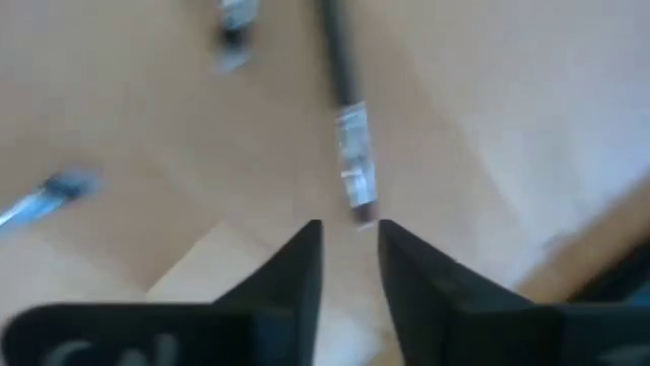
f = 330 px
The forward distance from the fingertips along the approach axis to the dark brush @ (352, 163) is 3.8 cm.
